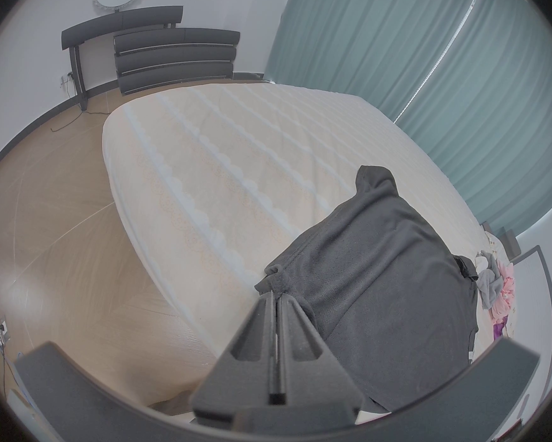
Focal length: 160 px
The distance from the surface at <160, 198> to the surface at <323, 181> is 9.3 inches.
The distance between the lens and the surface at <260, 147> is 10.0 inches.
The distance between the camera and the surface at <317, 264> comes out to 6.7 inches.
The segment joining the surface at <227, 333> and the surface at <198, 328> has a length of 1.1 inches.
The distance from the camera to the surface at <323, 181> is 10.2 inches.
